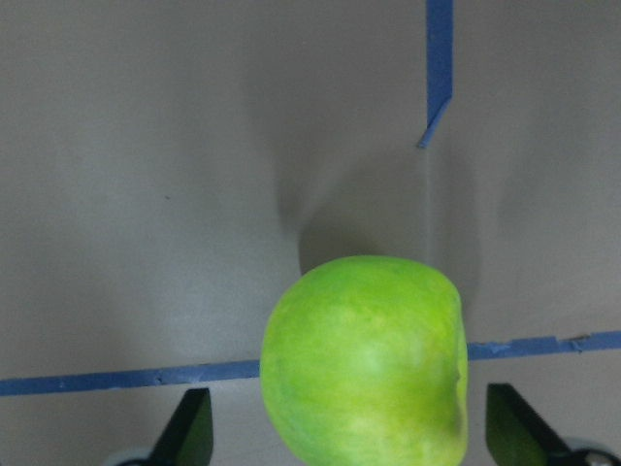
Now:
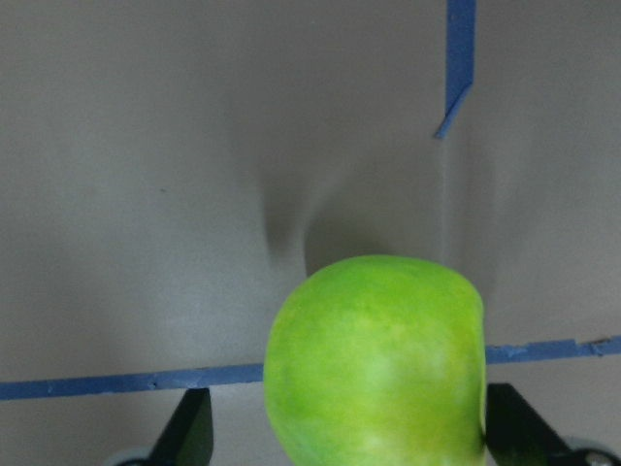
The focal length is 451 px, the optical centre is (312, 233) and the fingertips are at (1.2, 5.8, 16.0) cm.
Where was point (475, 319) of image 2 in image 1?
[451, 311]
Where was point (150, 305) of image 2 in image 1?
[156, 304]
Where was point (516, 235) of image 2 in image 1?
[497, 238]
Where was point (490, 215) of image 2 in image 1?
[471, 219]
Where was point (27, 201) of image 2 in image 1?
[40, 208]
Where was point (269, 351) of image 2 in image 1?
[264, 345]
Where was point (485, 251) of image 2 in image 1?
[468, 253]
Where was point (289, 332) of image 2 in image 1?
[282, 326]
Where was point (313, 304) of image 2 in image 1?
[304, 300]
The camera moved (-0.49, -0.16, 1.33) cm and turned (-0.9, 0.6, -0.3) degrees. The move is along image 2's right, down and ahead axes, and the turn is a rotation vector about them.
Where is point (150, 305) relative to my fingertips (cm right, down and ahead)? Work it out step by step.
Match in image 1: (156, 304)
Lens distortion: small
Without the rotation = (156, 304) rotated by (0.9, -0.6, 0.3) degrees = (151, 296)
Disparity in y = 296 - 305 = -9 px, too small to triangulate
Depth ~ 19.6 cm
Right of the camera = (x - centre x) * depth / focal length = (150 - 312) * 19.6 / 451 = -7.0 cm
Down from the camera = (y - centre y) * depth / focal length = (305 - 233) * 19.6 / 451 = 3.1 cm
From the fingertips = (right, down, depth) - fingertips = (-7.0, 3.1, 19.6) - (1.2, 5.8, 16.0) = (-8.2, -2.7, 3.6) cm
Between the fingers? no
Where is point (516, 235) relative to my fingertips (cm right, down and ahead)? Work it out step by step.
Match in image 1: (497, 238)
Lens distortion: small
Without the rotation = (497, 238) rotated by (0.9, -0.6, 0.3) degrees = (491, 232)
Disparity in x = 491 - 516 = -25 px
Pixels from centre = 491 - 312 = 179 px
Depth = (focal length * move right - pixels from centre * move ahead) / disparity = (451 * (-0.49) - 179 * 1.33) / (-25) = (-220.99 - 238.07) / (-25) = -459.06 / (-25) = 18.4 cm
Right of the camera = (x - centre x) * depth / focal length = (516 - 312) * 18.4 / 451 = 8.3 cm
Down from the camera = (y - centre y) * depth / focal length = (235 - 233) * 18.4 / 451 = 0.1 cm
From the fingertips = (right, down, depth) - fingertips = (8.3, 0.1, 18.4) - (1.2, 5.8, 16.0) = (7.1, -5.7, 2.4) cm
Between the fingers? no
